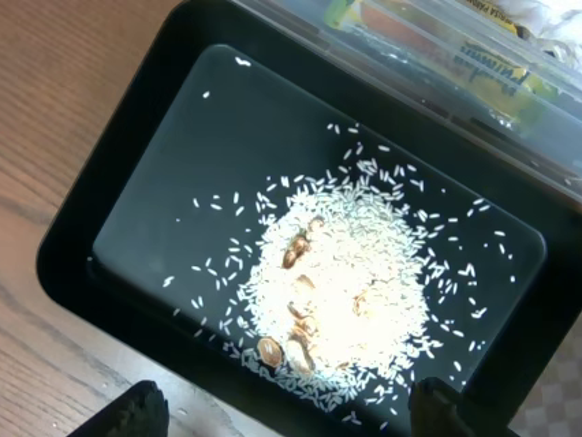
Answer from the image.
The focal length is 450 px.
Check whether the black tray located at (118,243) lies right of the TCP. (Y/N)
N.
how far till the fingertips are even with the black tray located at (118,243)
178 millimetres.
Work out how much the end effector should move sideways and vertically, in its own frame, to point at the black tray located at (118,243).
Left by 103 millimetres / down by 48 millimetres.
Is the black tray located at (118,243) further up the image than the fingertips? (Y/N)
Y.
